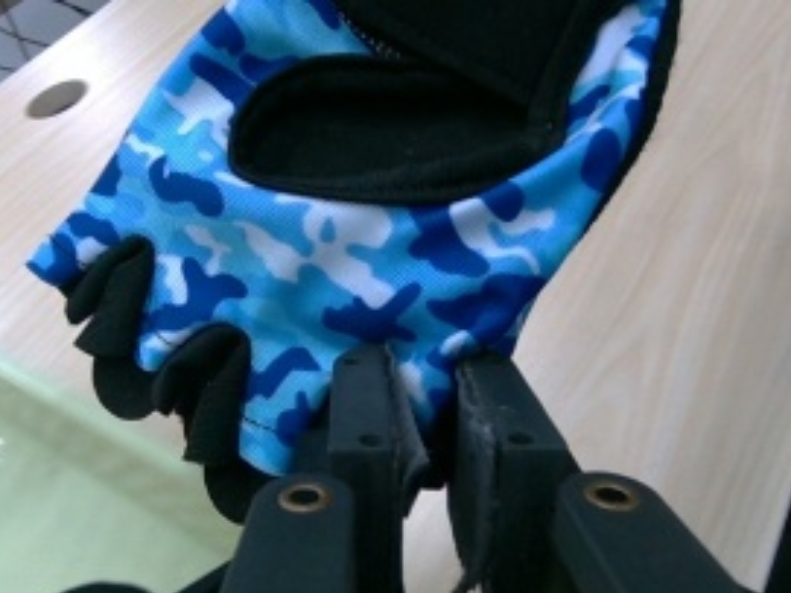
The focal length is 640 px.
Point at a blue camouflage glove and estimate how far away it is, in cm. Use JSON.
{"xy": [377, 150], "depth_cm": 10.1}
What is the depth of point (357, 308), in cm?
9.6
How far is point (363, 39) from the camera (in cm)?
10.3
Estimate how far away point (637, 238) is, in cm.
27.5
